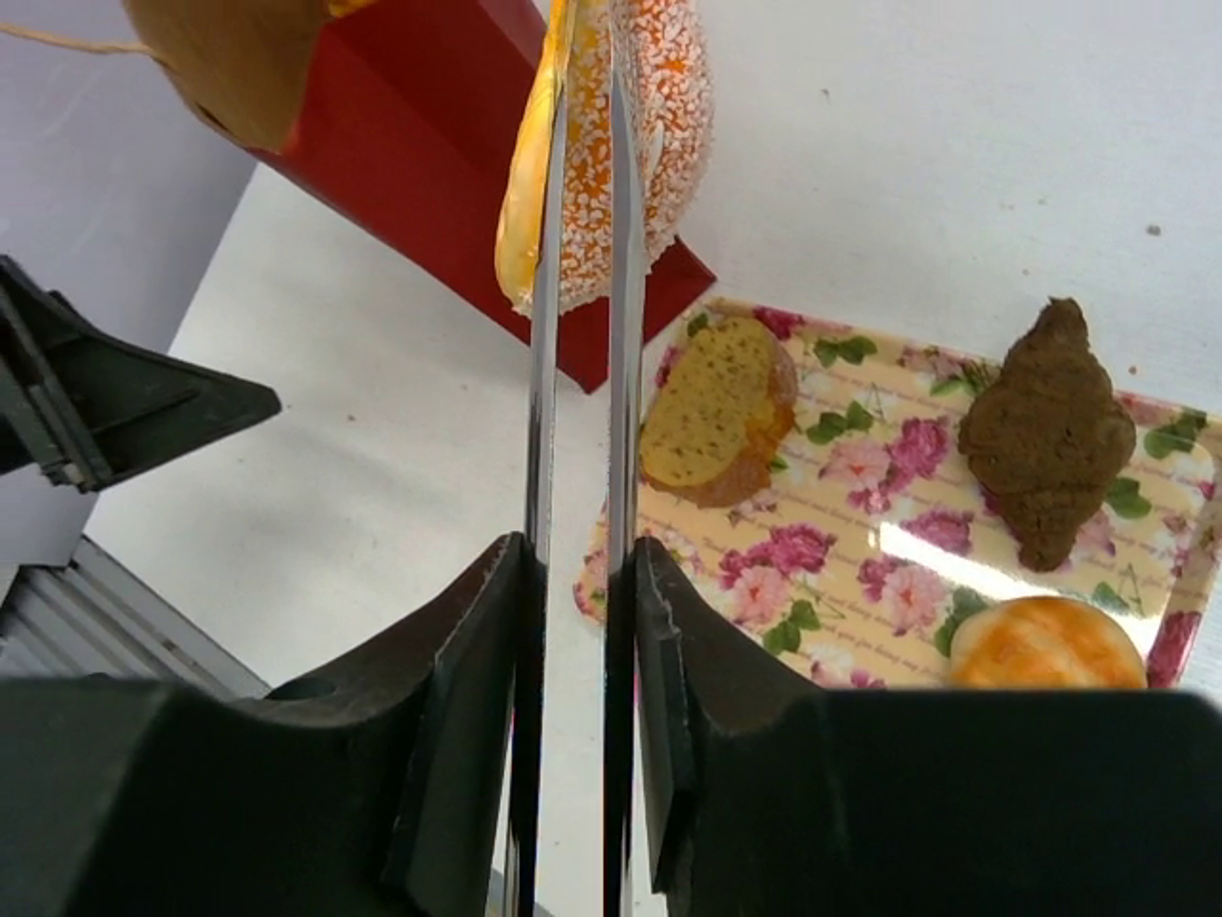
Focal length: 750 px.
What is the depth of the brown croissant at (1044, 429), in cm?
32.5
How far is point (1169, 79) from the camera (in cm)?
39.6
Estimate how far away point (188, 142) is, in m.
0.69
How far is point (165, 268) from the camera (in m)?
0.71
